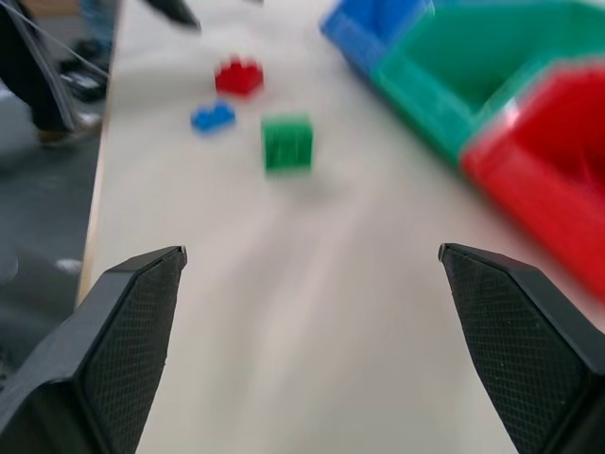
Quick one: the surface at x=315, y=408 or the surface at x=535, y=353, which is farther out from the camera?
The surface at x=315, y=408.
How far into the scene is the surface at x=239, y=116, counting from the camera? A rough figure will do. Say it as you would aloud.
Thirty centimetres.
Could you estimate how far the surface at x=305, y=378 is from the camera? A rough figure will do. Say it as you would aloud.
Fifteen centimetres.
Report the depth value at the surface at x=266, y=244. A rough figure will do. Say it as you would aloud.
Twenty centimetres.
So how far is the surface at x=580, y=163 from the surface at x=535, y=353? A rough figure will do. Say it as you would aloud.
Twenty centimetres.
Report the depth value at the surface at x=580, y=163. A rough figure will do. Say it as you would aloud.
Twenty-two centimetres.
